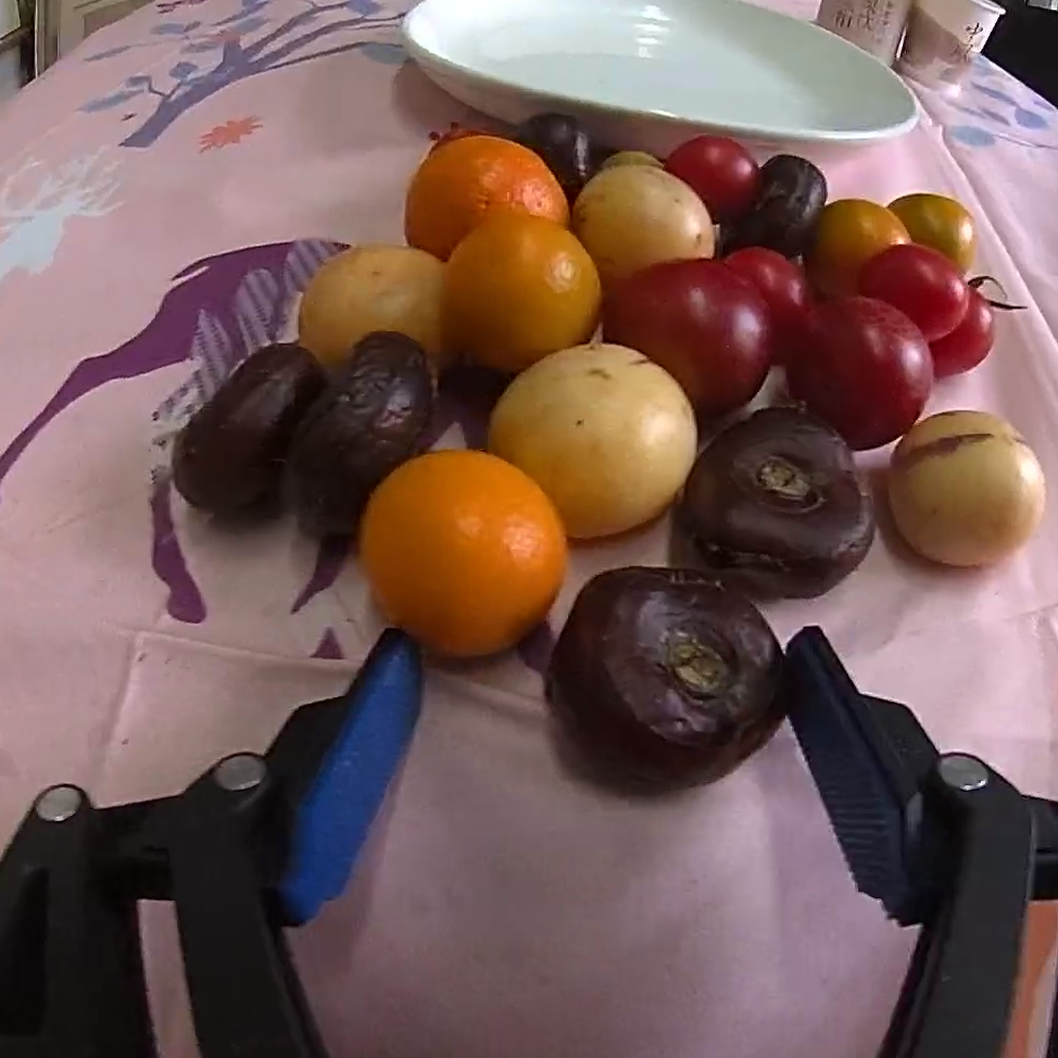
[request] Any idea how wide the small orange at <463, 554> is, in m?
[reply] about 0.035 meters
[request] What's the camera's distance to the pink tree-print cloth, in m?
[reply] about 0.111 meters
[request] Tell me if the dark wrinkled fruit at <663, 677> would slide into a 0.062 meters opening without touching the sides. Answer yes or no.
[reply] yes
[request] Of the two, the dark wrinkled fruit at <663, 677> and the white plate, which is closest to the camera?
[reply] the dark wrinkled fruit
